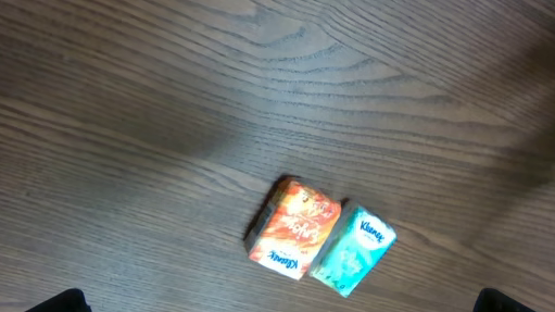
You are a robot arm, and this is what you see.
Q: If you read the photo like a line of Hebrew text, does the green packet at column 361, row 240 come after or before the middle?
A: Before.
Q: Which side edge, right or left, could the green packet at column 361, row 240 reach only after the longer sideways trip?
A: Left.
